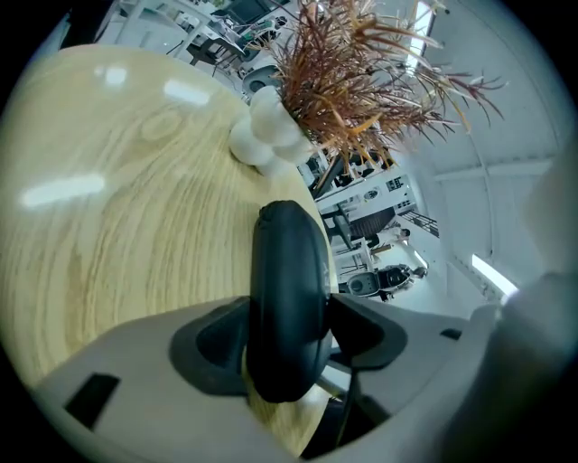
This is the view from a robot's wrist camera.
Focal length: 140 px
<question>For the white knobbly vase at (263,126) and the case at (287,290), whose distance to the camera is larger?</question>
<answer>white knobbly vase</answer>
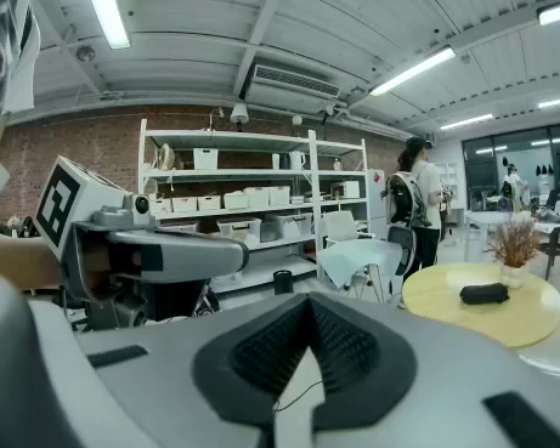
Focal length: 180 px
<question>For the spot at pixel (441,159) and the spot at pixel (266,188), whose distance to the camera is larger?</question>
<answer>spot at pixel (441,159)</answer>
